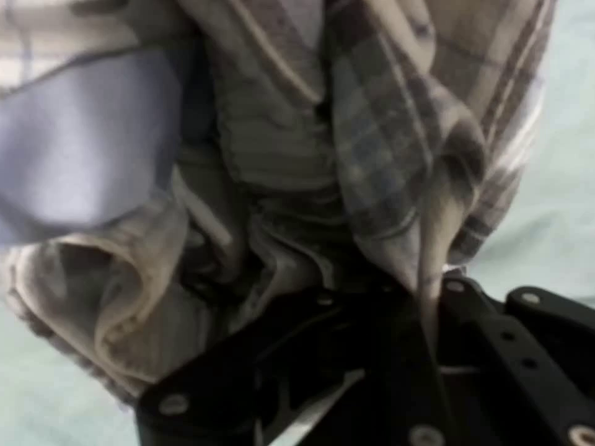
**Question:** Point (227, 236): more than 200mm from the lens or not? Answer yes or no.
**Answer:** no

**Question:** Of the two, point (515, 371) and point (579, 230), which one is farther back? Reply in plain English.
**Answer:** Ranking point (515, 371) and point (579, 230) by depth, the farther comes out as point (579, 230).

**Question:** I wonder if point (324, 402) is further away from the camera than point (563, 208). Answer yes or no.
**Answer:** no

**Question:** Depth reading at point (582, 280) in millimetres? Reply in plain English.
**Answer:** From the lens, point (582, 280) is about 249mm away.

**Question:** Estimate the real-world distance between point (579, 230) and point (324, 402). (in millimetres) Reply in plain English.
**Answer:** The vector from point (579, 230) to point (324, 402) has a length of 182mm.

